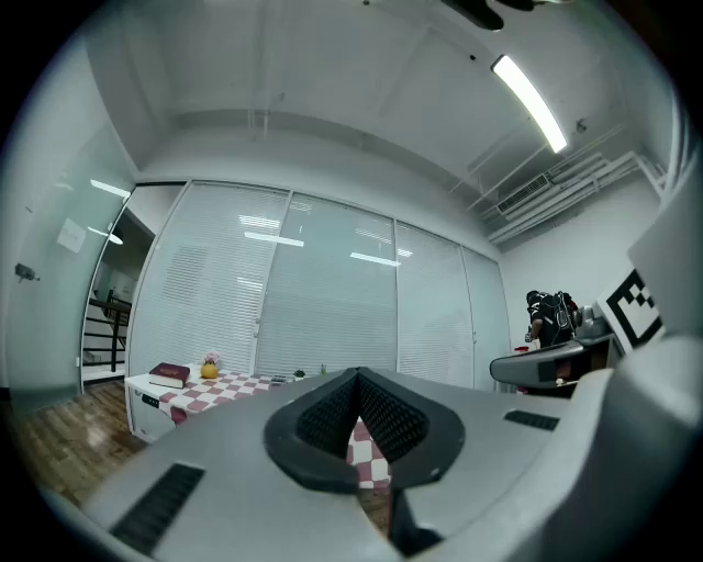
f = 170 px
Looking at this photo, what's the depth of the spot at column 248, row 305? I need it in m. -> Roughly 1.04 meters
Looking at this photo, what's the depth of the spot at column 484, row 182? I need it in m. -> Roughly 1.88 meters
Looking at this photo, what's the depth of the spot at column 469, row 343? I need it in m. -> Roughly 1.59 meters
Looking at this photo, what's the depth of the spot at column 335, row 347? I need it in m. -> Roughly 1.17 meters
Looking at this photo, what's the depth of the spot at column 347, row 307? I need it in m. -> Roughly 1.28 meters
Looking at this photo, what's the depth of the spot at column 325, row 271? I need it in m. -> Roughly 1.30 meters
